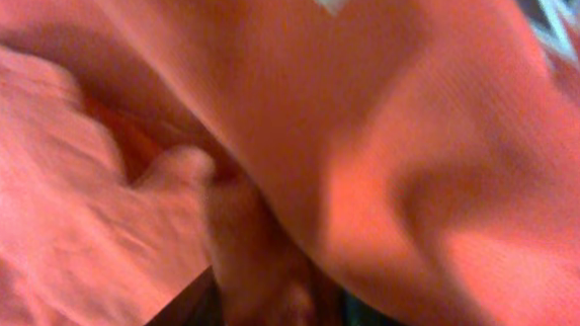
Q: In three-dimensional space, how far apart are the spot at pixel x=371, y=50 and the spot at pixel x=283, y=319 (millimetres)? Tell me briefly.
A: About 74 mm apart.
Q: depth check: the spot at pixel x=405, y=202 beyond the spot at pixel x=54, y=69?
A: Nope.
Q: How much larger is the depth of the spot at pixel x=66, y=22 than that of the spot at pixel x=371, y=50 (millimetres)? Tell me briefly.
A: Something like 31 mm.
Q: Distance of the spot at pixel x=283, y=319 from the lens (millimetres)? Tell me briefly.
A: 89 mm, roughly.
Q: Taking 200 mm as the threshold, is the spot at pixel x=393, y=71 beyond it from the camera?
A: Nope.
